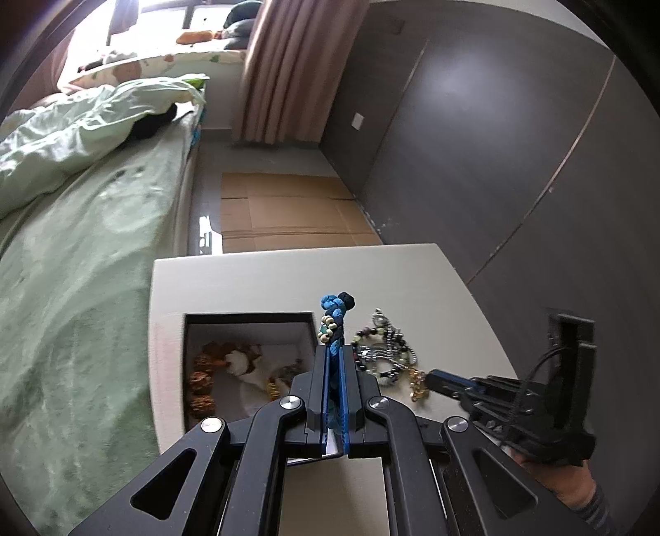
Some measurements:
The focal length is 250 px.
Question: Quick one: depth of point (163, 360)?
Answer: around 18.6 cm

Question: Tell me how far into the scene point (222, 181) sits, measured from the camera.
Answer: around 109.1 cm

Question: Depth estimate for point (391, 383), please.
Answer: around 24.1 cm

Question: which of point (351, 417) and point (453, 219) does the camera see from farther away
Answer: point (453, 219)

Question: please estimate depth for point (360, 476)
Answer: around 17.5 cm

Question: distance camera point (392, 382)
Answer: around 24.2 cm

